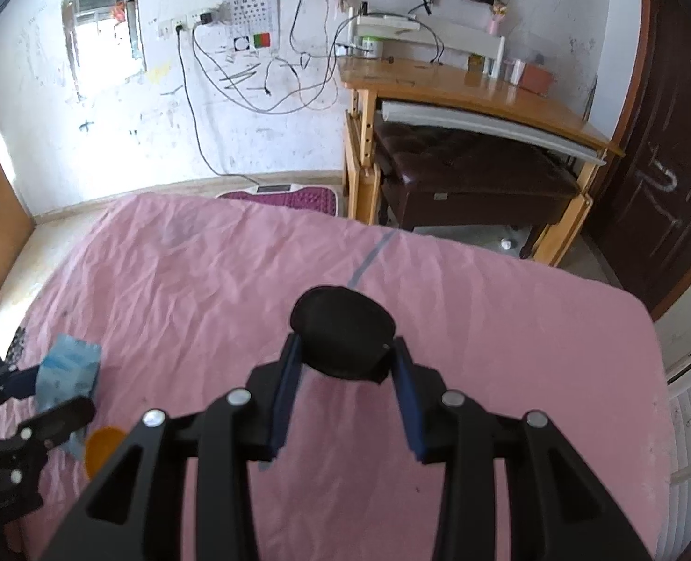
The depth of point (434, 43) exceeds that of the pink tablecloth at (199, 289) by 749 mm.
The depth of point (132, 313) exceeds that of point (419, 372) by 61 mm.
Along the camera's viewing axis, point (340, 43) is 922 mm out.
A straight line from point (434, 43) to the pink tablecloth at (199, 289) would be 1402 mm long.
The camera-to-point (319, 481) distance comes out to 108 mm.
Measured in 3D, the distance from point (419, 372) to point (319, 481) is 73 mm.
